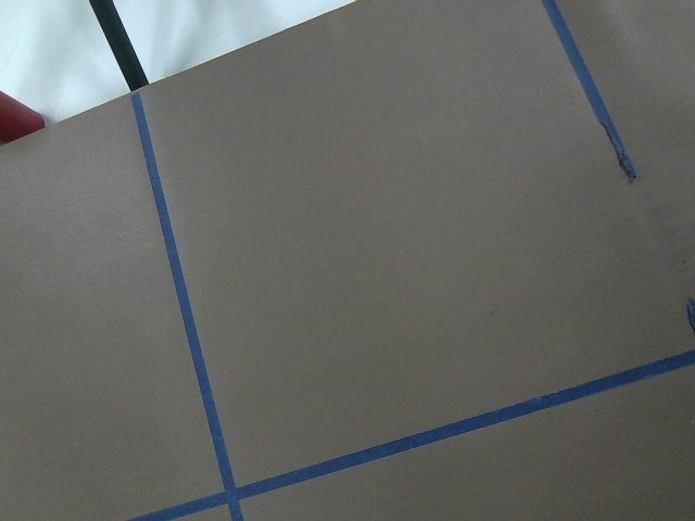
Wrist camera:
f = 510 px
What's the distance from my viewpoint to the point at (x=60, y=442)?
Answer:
46.8 cm
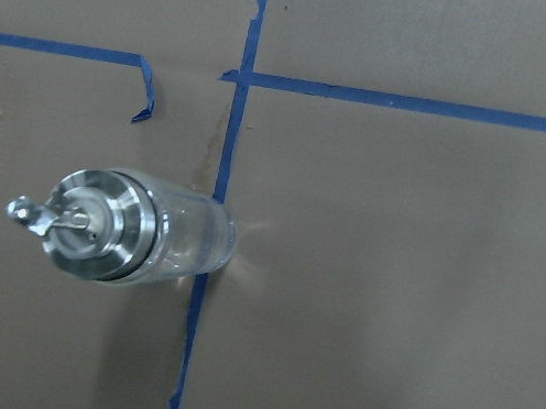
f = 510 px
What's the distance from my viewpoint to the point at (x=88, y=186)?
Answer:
23.2 cm
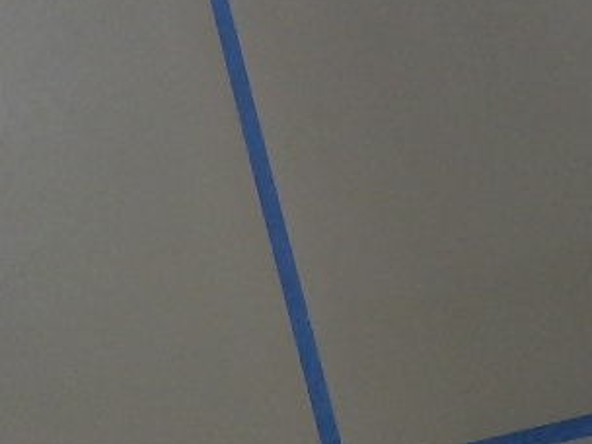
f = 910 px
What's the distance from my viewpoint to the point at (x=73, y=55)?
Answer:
50.5 cm
